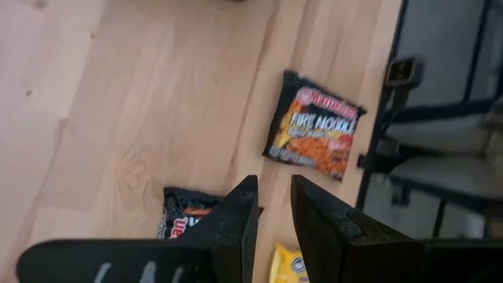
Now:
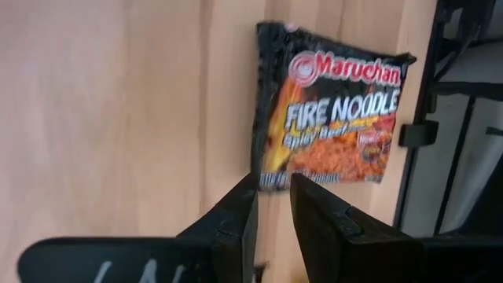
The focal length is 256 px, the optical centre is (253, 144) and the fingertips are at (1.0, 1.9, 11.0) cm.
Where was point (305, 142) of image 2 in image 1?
[299, 134]
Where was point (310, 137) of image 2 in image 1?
[302, 133]
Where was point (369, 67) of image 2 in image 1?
[339, 104]
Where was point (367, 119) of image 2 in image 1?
[335, 133]
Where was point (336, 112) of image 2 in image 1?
[318, 123]
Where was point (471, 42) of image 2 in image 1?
[396, 112]
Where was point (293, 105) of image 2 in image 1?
[296, 113]
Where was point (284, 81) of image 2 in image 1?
[293, 100]
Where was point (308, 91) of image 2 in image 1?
[305, 108]
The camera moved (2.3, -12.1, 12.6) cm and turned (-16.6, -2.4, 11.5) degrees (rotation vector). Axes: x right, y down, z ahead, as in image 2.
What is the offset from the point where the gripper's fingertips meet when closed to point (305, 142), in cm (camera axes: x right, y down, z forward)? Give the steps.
Match in image 1: (299, 134)
Lens distortion: small
With the camera's turn undone = (299, 134) rotated by (16.6, 2.4, -11.5) degrees = (302, 46)
Disparity in y = 46 - 142 = -96 px
Pixels from centre = 46 - 144 = -98 px
Depth = (focal length · move down - pixels from centre · move ahead) / disparity = (256 · (-12.1) - (-98) · 12.6) / (-96) = (-3097.6 - (-1234.8)) / (-96) = -1862.8 / (-96) = 19.4 cm
Right of the camera = (x - centre x) · depth / focal length = (305 - 253) · 19.4 / 256 = 3.9 cm
Down from the camera = (y - centre y) · depth / focal length = (142 - 144) · 19.4 / 256 = -0.2 cm
From the fingertips = (right, down, depth) - fingertips = (3.9, -0.2, 19.4) - (1.0, 1.9, 11.0) = (2.9, -2.1, 8.4) cm
Between the fingers? no
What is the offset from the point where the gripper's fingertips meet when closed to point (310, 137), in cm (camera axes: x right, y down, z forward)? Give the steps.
Match in image 1: (302, 133)
Lens distortion: small
With the camera's turn undone = (302, 133) rotated by (16.6, 2.4, -11.5) degrees = (305, 44)
Disparity in y = 44 - 137 = -93 px
Pixels from centre = 44 - 144 = -100 px
Depth = (focal length · move down - pixels from centre · move ahead) / disparity = (256 · (-12.1) - (-100) · 12.6) / (-93) = (-3097.6 - (-1260)) / (-93) = -1837.6 / (-93) = 19.8 cm
Right of the camera = (x - centre x) · depth / focal length = (310 - 253) · 19.8 / 256 = 4.4 cm
Down from the camera = (y - centre y) · depth / focal length = (137 - 144) · 19.8 / 256 = -0.5 cm
From the fingertips = (right, down, depth) - fingertips = (4.4, -0.5, 19.8) - (1.0, 1.9, 11.0) = (3.4, -2.4, 8.8) cm
Between the fingers? no
